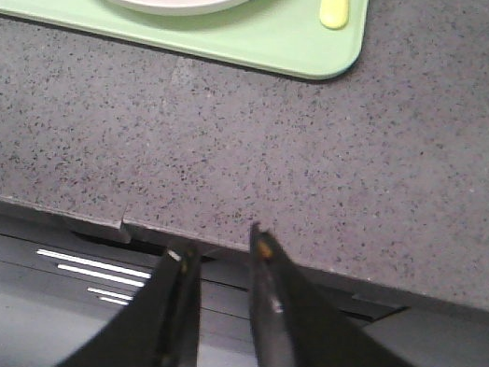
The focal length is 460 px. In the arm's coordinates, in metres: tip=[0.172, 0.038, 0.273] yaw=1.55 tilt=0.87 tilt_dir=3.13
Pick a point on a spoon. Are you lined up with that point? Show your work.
Spoon: pixel (334, 0)
Going straight down, the gripper lands at: (230, 345)
Error right in the picture ≈ 0.091 m
Error up in the picture ≈ 0.254 m
Picture right, in the arm's axes = (cos(yaw), sin(yaw)) = (cos(1.55), sin(1.55)) = (0.021, 1.000)
Picture up, in the arm's axes = (-sin(yaw), cos(yaw)) = (-1.000, 0.021)
Move = error right · picture right + error up · picture up = 0.091 · (0.021, 1.000) + 0.254 · (-1.000, 0.021) = (-0.252, 0.096) m
New position = tip + move = (0.172, 0.038) + (-0.252, 0.096) = (-0.080, 0.134) m
Distance to move = √((-0.252)² + 0.096²) = 0.270 m
Lined up (within 0.02 m)? 0.270 ≥ 0.02, so no
